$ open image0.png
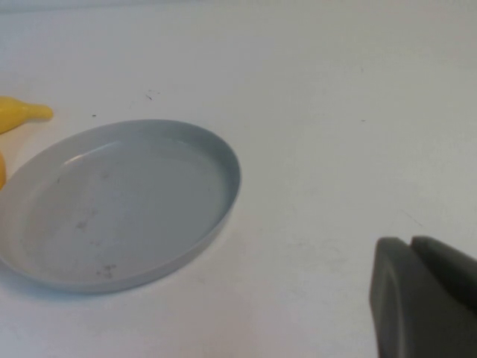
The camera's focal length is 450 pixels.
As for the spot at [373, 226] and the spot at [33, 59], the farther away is the spot at [33, 59].
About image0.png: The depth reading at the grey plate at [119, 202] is 0.362 m.
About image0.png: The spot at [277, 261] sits 0.305 m from the camera.
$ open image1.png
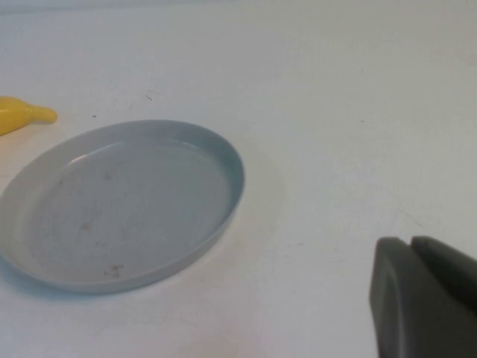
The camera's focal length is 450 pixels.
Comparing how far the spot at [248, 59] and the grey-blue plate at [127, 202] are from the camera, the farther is the spot at [248, 59].
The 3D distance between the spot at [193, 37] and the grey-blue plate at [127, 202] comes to 0.329 m.
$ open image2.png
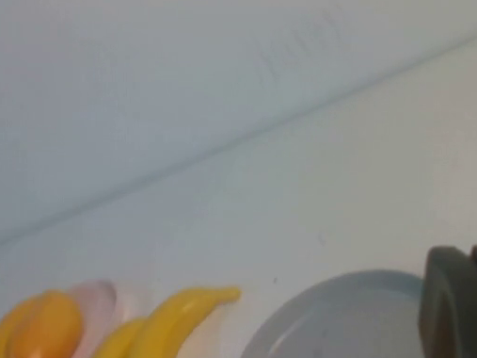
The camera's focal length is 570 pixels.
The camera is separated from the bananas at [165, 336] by 0.533 m.
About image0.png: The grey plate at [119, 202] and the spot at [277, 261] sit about 0.139 m from each other.
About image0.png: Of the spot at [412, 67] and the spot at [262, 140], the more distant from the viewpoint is the spot at [412, 67].
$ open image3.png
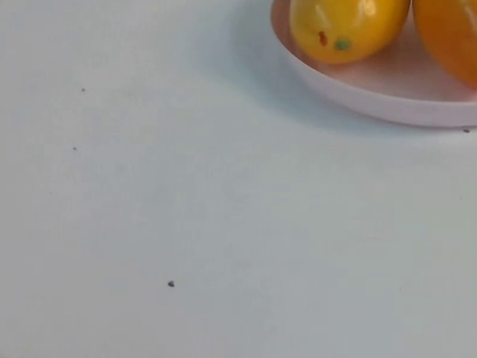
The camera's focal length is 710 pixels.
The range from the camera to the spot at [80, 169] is 0.348 m.
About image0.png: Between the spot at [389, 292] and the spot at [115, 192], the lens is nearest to the spot at [389, 292].
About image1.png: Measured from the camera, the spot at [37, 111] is 0.463 m away.
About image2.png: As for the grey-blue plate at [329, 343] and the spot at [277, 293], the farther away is the spot at [277, 293].
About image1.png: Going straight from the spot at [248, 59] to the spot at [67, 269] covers 0.338 m.
